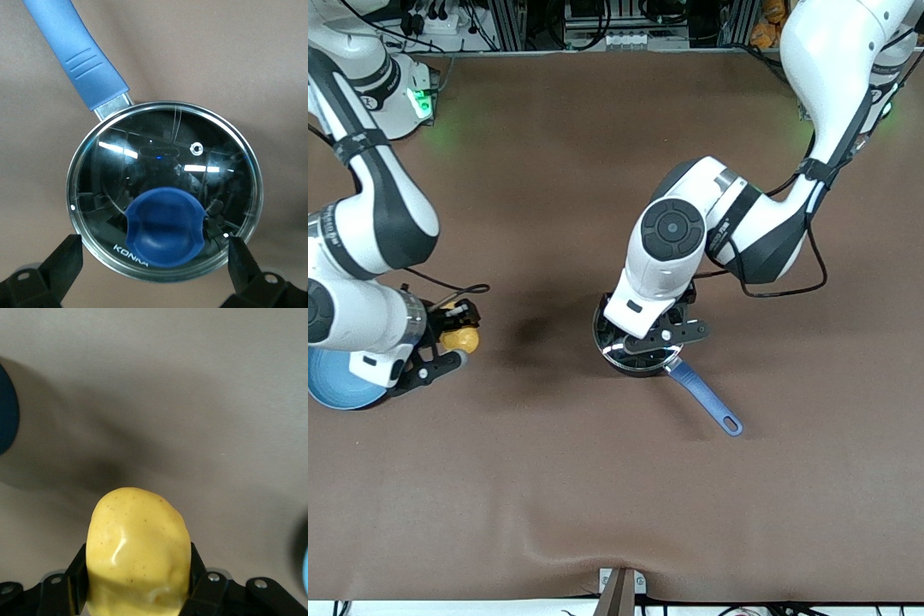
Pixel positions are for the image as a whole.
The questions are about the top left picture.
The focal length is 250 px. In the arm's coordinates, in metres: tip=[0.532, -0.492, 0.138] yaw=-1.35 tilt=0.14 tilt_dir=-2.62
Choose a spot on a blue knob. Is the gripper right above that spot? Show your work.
Blue knob: at (165, 226)
Going straight down, the gripper lands at: (156, 238)
Gap right in the image ≈ 0.007 m
Gap up in the image ≈ 0.009 m
Image right, in the arm's axes = (cos(yaw), sin(yaw)) = (cos(-1.35), sin(-1.35)) = (0.219, -0.976)
Image up, in the arm's axes = (-sin(yaw), cos(yaw)) = (0.976, 0.219)
Move = gap right × image right + gap up × image up = 0.007 × (0.219, -0.976) + 0.009 × (0.976, 0.219) = (0.010, -0.005) m
Goal = tip + move = (0.532, -0.492) + (0.010, -0.005) = (0.542, -0.497) m
Length of the move = √(0.010² + (-0.005)²) = 0.011 m
Lined up (within 0.02 m)? 0.011 < 0.02, so yes
